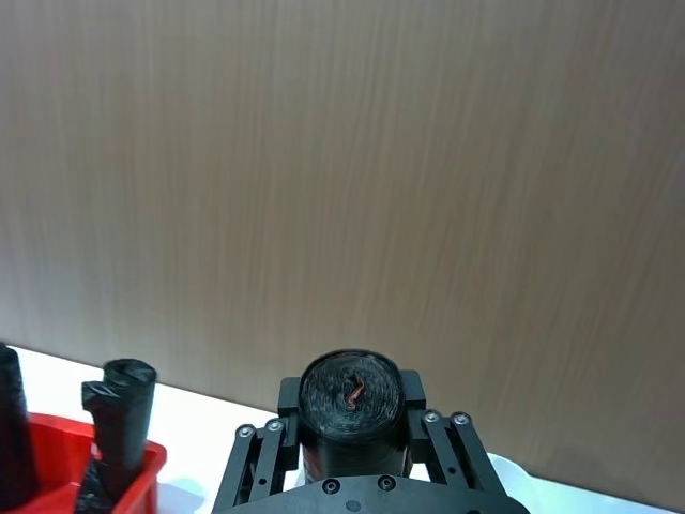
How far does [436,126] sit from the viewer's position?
0.411 metres

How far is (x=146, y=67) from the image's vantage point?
45.2 centimetres

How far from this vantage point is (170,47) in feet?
1.442

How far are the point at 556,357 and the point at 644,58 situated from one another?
29.9 cm

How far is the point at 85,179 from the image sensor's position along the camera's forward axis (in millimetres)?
511

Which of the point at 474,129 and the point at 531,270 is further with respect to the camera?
the point at 531,270

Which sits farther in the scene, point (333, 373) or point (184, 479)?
point (184, 479)

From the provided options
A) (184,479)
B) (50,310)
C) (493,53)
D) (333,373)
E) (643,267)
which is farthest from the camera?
(50,310)

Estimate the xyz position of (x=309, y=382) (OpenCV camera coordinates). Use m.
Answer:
(-0.011, 0.043, 0.145)

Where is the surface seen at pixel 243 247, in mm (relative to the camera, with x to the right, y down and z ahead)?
(-114, -11, 497)

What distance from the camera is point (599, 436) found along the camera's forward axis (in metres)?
0.480

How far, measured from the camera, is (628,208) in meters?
0.398

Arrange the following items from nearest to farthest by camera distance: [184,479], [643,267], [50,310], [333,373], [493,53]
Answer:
[333,373]
[493,53]
[643,267]
[184,479]
[50,310]

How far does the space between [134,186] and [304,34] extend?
26.6cm

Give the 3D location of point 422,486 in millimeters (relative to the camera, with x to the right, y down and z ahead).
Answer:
(20, 57, 104)

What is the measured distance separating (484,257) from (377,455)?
0.344 meters

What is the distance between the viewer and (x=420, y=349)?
491 millimetres

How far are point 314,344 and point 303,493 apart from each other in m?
0.419

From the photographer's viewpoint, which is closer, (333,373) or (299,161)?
(333,373)

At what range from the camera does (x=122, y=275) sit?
545 millimetres

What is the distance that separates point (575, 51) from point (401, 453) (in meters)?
0.383

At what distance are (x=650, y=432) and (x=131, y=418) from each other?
1.754ft

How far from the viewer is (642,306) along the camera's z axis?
424 mm
